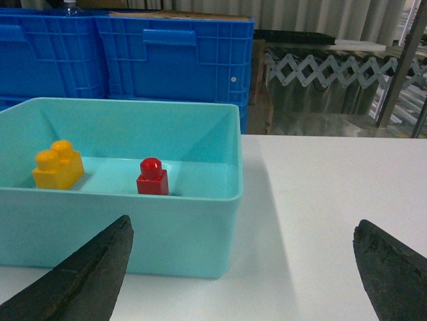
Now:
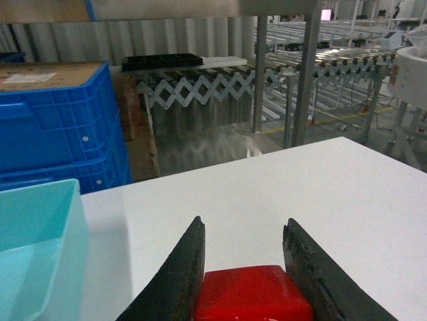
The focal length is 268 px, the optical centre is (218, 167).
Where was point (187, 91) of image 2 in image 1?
[310, 71]
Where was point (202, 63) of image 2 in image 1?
[333, 43]
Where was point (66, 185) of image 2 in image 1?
[223, 110]
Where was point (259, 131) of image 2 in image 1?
[384, 127]
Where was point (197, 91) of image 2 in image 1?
[321, 72]
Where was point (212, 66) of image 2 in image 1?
[343, 48]
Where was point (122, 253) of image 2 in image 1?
[264, 190]
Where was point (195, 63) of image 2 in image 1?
[326, 42]
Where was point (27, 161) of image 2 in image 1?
[178, 92]
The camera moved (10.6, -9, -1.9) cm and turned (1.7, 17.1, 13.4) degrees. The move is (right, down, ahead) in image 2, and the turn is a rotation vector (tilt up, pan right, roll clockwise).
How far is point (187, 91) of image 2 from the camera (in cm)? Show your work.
Match in image 1: (310, 71)
Lens distortion: small
With the camera's turn undone = (310, 71) rotated by (-1.7, -17.1, -13.4) degrees = (205, 75)
Disparity in x = 205 − 187 = 18 px
Pixels from centre = 205 − 218 = -13 px
Depth = (focal length × move right − pixels from centre × move ahead) ÷ disparity = (268 × 10.6 − (-13) × (-1.9)) ÷ 18 = (2840.8 − 24.7) ÷ 18 = 2816.1 ÷ 18 = 156.4 cm
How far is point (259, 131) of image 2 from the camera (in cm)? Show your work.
Match in image 1: (384, 127)
Lens distortion: small
With the camera's turn undone = (384, 127) rotated by (-1.7, -17.1, -13.4) degrees = (278, 115)
Disparity in x = 278 − 259 = 19 px
Pixels from centre = 278 − 218 = 60 px
Depth = (focal length × move right − pixels from centre × move ahead) ÷ disparity = (268 × 10.6 − 60 × (-1.9)) ÷ 19 = (2840.8 − (-114)) ÷ 19 = 2954.8 ÷ 19 = 155.5 cm
